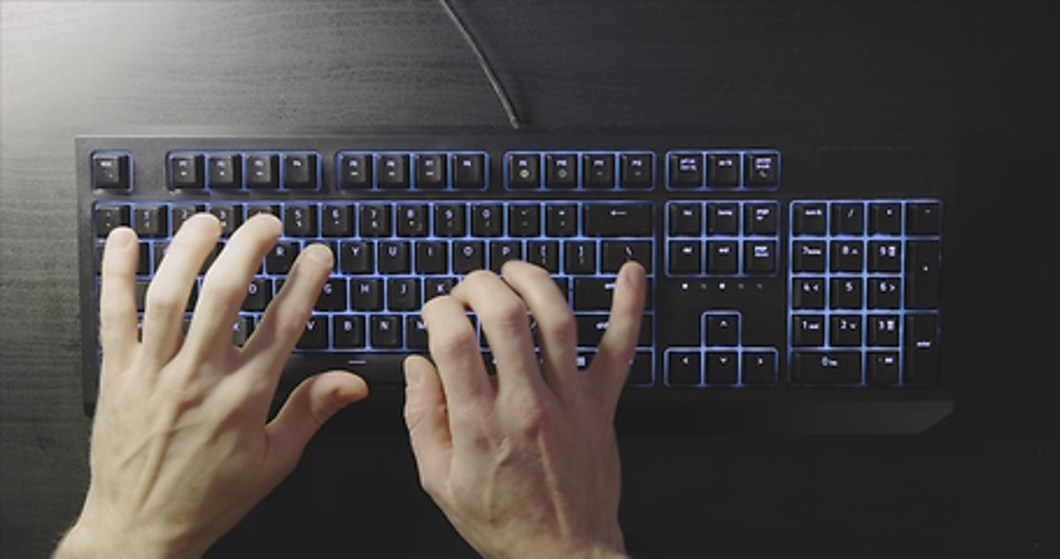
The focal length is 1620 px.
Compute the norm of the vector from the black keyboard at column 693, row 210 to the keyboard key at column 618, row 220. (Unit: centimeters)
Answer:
About 4 centimeters apart.
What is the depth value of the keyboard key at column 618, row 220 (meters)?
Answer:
About 0.82 meters from the camera.
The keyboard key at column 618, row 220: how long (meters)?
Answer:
Maybe 0.03 meters.
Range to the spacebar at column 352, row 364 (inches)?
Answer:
It's roughly 33 inches from the lens.
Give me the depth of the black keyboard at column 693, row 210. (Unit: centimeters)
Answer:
Estimated at 82 centimeters.
